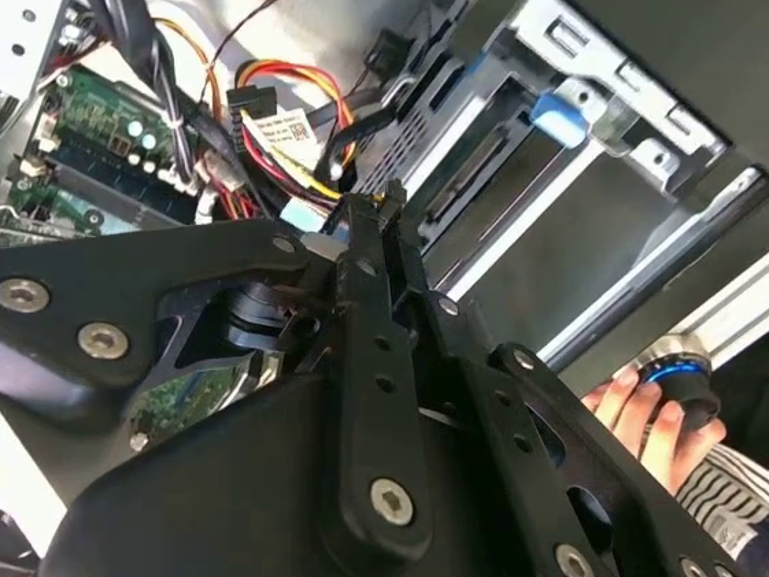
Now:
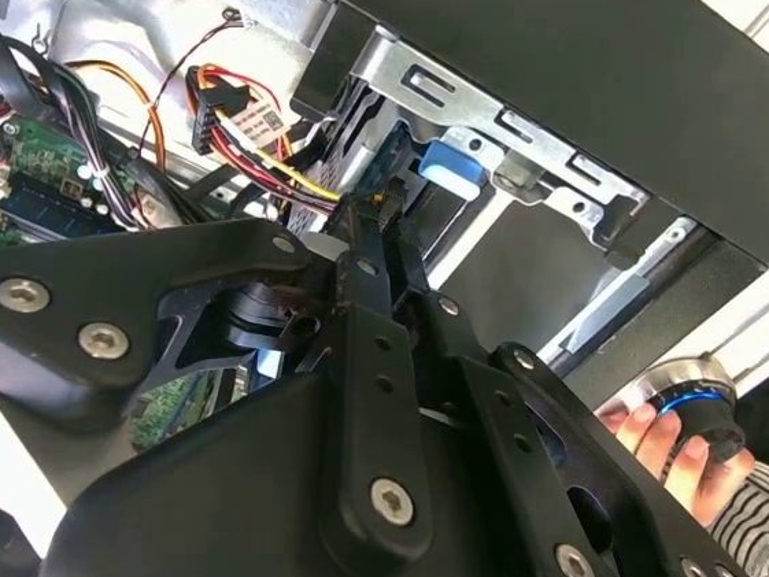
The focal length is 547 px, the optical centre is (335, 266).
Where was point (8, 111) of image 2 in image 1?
[70, 62]
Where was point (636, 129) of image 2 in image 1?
[731, 85]
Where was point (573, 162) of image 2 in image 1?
[670, 114]
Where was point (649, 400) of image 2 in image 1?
[637, 372]
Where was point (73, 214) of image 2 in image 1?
[118, 171]
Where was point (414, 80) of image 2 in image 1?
[555, 32]
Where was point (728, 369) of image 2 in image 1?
[706, 343]
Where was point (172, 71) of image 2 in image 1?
[227, 36]
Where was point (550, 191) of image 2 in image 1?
[637, 143]
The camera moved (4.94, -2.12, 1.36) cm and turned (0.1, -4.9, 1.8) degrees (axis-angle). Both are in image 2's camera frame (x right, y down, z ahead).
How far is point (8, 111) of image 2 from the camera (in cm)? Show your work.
In image 1: (70, 62)
Lens distortion: small
With the camera's turn undone = (70, 62) rotated by (-0.1, 4.9, -1.8) degrees = (120, 78)
Disparity in x = 120 - 8 = 112 px
Pixels from centre = 120 - 335 = -215 px
Depth = (focal length * move right - pixels from centre * move ahead) / disparity = (547 * 4.94 - (-215) * 1.36) / 112 = (2702.18 - (-292.4)) / 112 = 2994.58 / 112 = 26.7 cm
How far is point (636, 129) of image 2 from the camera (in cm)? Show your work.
In image 1: (731, 85)
Lens distortion: small
With the camera's turn undone = (731, 85) rotated by (-0.1, 4.9, -1.8) degrees = (800, 60)
Disparity in x = 800 - 636 = 164 px
Pixels from centre = 800 - 335 = 465 px
Depth = (focal length * move right - pixels from centre * move ahead) / disparity = (547 * 4.94 - 465 * 1.36) / 164 = (2702.18 - 632.4) / 164 = 2069.78 / 164 = 12.6 cm
